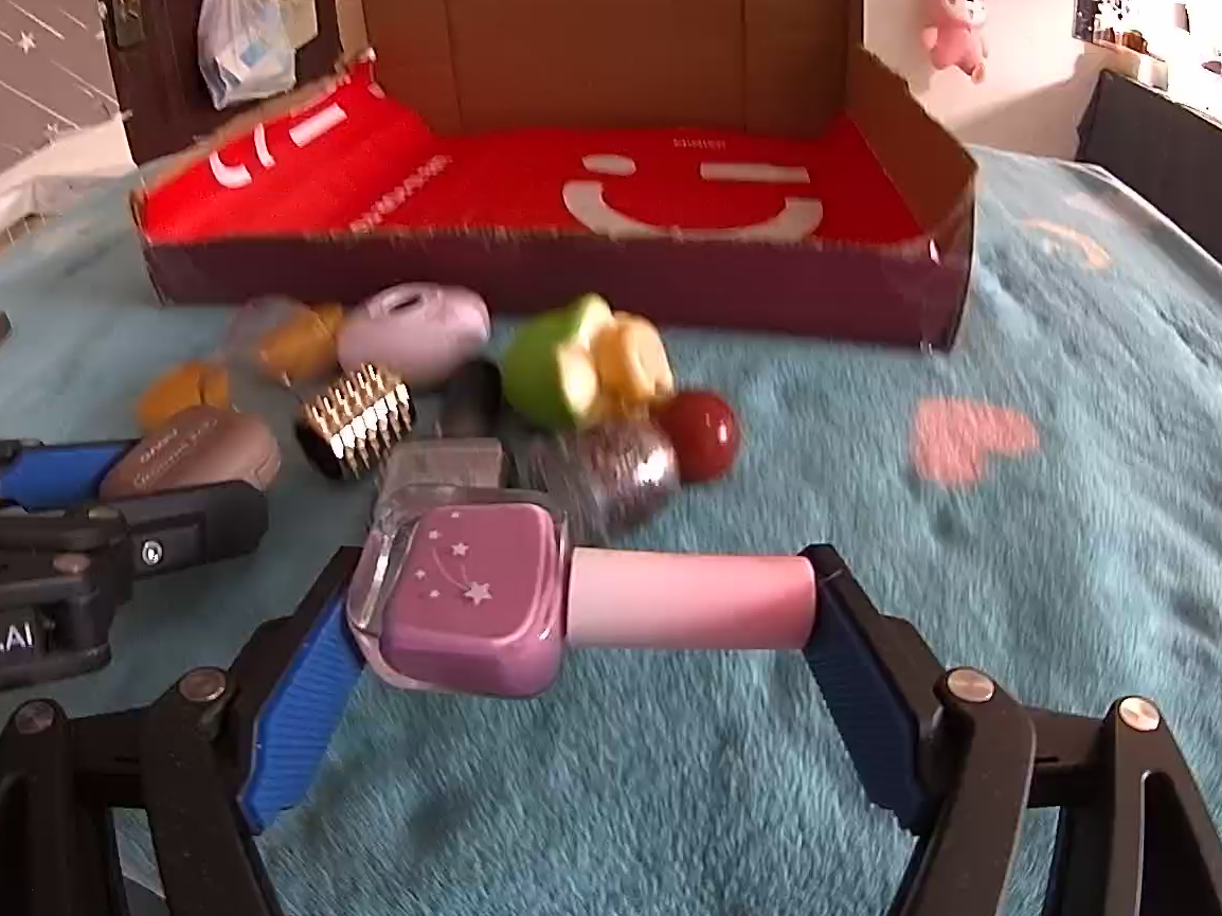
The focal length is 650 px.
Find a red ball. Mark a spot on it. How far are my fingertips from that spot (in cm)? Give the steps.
Where the fingertips would meet: at (588, 564), depth ~ 12.9 cm
Red ball: at (701, 426), depth ~ 16.4 cm
Forward = object depth - fingertip depth = 16.4 - 12.9 = 3.5 cm
Right of the fingertips ~ 2.9 cm
Down from the fingertips ~ -2.6 cm
Distance = sqrt(forward**2 + right**2 + down**2) = sqrt(3.5**2 + 2.9**2 + (-2.6)**2) = 5.2 cm
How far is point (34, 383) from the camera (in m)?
0.238
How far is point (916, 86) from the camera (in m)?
1.227
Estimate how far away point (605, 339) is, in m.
0.178
